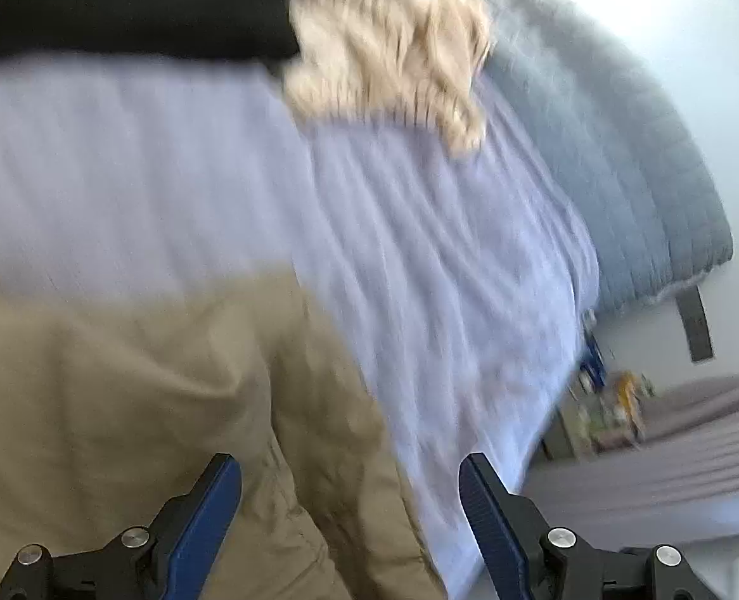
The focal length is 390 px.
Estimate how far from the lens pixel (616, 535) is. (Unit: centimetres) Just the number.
67.2

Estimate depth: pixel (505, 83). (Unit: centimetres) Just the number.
75.2

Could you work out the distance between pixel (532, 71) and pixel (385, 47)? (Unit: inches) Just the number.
16.8

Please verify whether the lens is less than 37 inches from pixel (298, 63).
yep

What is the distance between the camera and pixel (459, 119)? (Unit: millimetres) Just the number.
590

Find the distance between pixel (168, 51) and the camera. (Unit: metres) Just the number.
0.350

